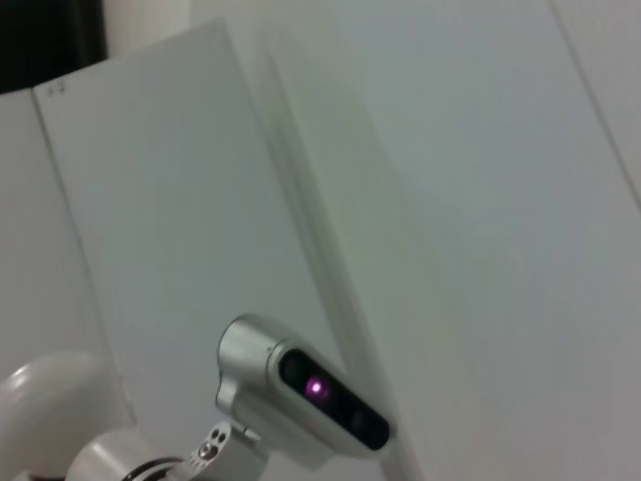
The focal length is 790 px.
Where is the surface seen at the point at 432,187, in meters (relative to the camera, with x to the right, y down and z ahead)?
(0.120, -0.057, 0.846)

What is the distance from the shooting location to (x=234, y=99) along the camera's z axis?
53.38 inches

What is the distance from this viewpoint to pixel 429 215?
0.873m

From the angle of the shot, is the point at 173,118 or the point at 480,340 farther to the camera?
the point at 173,118

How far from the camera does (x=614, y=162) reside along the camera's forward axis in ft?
1.839

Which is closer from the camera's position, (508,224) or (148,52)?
(508,224)

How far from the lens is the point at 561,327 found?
0.685 metres

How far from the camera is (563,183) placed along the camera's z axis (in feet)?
2.047

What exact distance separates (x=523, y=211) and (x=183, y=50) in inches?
33.84

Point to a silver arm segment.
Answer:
(121, 469)

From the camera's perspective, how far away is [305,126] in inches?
47.62

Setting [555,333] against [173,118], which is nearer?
[555,333]

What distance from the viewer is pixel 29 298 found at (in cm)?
126.5

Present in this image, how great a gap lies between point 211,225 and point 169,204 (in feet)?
0.260

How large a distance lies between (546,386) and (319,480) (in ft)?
1.927

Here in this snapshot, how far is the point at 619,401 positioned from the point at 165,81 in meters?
0.979

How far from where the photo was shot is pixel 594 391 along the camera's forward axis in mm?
665

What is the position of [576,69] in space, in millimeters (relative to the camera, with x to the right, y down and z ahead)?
(183, -122, 570)
